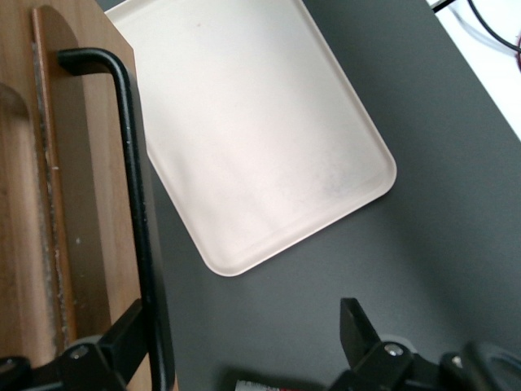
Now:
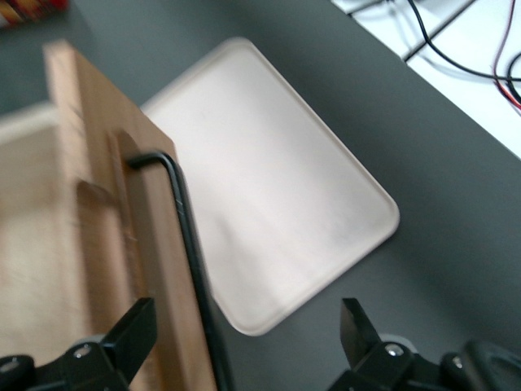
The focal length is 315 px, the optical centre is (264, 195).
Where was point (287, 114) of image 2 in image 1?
[298, 45]
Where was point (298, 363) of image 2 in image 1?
[269, 308]
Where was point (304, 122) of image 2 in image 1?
[314, 58]
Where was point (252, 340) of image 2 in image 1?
[225, 281]
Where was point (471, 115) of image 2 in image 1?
[485, 85]
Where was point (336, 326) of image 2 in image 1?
[313, 277]
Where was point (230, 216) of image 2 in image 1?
[218, 149]
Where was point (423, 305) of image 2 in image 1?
[400, 266]
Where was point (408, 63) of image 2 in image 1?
[436, 14]
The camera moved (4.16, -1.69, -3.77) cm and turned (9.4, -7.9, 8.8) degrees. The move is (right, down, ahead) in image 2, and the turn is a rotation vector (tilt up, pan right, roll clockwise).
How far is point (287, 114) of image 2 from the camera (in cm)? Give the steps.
In image 1: (298, 45)
Lens distortion: small
Corrected for the turn = (298, 45) rotated by (-9.4, 7.9, -8.8) degrees = (320, 96)
Disparity in x = 320 - 287 = 33 px
Pixels from centre = 320 - 264 = 56 px
Depth = (focal length * move right - pixels from centre * move ahead) / disparity = (315 * 4.16 - 56 * (-3.77)) / 33 = (1310.4 - (-211.12)) / 33 = 1521.52 / 33 = 46.1 cm
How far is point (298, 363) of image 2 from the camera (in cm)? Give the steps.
In image 1: (269, 308)
Lens distortion: small
Corrected for the turn = (269, 308) rotated by (-9.4, 7.9, -8.8) degrees = (338, 367)
Disparity in x = 338 - 298 = 40 px
Pixels from centre = 338 - 264 = 74 px
Depth = (focal length * move right - pixels from centre * move ahead) / disparity = (315 * 4.16 - 74 * (-3.77)) / 40 = (1310.4 - (-278.98)) / 40 = 1589.38 / 40 = 39.7 cm
